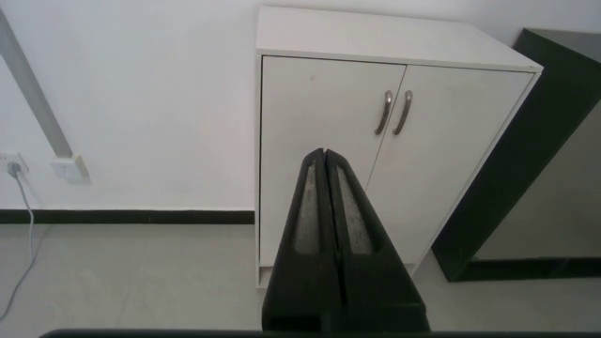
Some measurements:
**At which pixel can you see the white cabinet, and how far away, in centimeters?**
(x=394, y=56), 49.6 cm

**At what distance from the camera does the surface at (x=487, y=115) appear in centimeters?**
Roughly 59.5 cm from the viewpoint.

